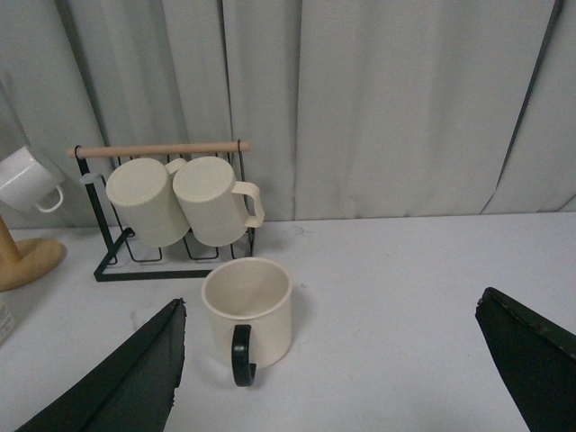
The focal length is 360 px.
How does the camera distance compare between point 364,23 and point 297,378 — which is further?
point 364,23

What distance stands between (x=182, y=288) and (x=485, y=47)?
0.518 metres

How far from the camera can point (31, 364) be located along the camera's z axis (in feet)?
1.290

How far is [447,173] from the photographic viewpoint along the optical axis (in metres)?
0.579

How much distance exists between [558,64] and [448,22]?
6.30 inches

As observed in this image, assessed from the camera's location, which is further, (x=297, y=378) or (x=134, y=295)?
(x=134, y=295)

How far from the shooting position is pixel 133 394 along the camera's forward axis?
0.235 ft

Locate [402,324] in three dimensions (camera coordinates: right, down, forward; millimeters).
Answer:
(137, 125, 430)

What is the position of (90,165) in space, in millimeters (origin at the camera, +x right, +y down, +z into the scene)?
(-277, -77, 498)

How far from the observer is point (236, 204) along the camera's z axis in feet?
1.448

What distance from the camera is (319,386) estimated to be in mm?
363

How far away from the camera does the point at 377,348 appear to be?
400 millimetres

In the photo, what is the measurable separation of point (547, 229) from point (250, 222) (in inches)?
19.74

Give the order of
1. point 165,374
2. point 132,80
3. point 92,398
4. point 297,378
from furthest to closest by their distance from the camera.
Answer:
1. point 132,80
2. point 297,378
3. point 165,374
4. point 92,398

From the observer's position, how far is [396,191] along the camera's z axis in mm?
602

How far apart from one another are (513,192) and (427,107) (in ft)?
0.762

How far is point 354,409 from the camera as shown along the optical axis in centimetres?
34.0
